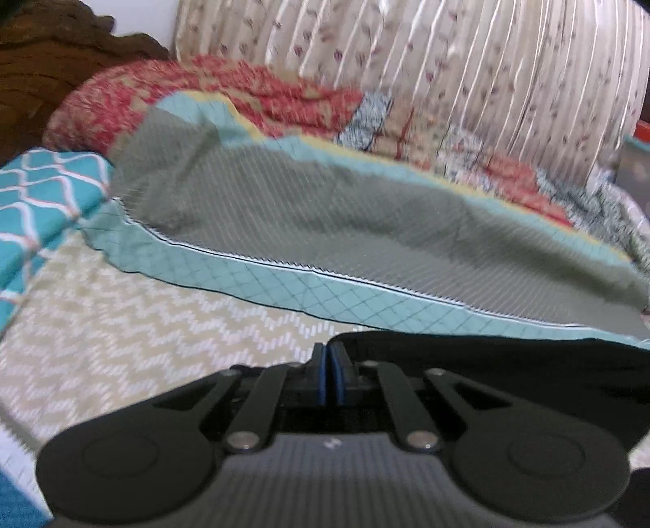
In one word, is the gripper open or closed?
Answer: Closed
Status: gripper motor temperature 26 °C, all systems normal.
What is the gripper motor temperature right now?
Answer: The gripper motor temperature is 26 °C.
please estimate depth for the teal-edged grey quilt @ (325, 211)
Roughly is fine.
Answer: Roughly 49 centimetres.
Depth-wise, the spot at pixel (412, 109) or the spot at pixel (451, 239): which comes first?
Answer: The spot at pixel (451, 239).
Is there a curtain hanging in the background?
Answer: Yes, a patterned one.
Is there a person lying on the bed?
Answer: No, nobody is visible.
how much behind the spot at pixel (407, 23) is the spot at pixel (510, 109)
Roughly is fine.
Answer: Roughly 15 centimetres.
